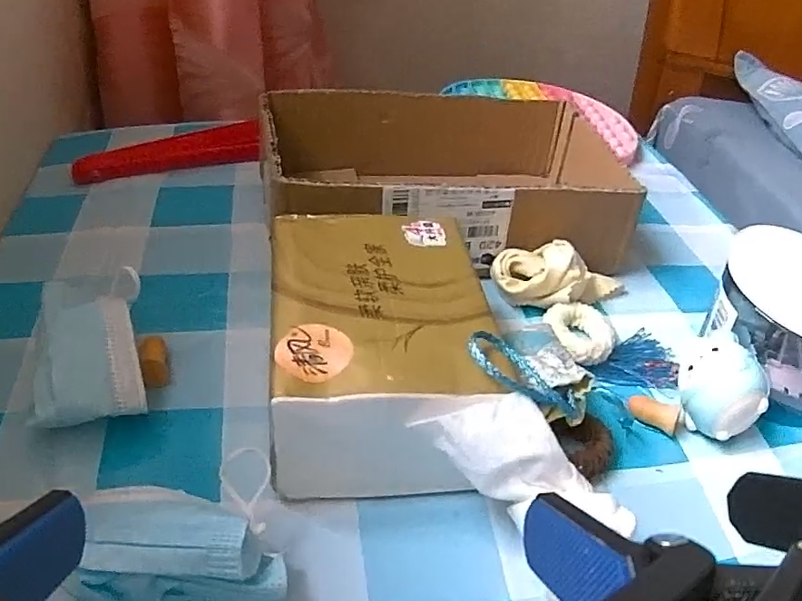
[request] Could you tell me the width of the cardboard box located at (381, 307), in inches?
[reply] Just about 2.9 in.
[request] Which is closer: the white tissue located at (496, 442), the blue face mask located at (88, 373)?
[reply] The white tissue is closest.
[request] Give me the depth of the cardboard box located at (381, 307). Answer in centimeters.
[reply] 27.3 cm, roughly.
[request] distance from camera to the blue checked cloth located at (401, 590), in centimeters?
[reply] Somewhere near 24.0 cm.
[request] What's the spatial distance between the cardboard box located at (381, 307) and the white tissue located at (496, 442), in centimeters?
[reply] Roughly 7.5 cm in a straight line.
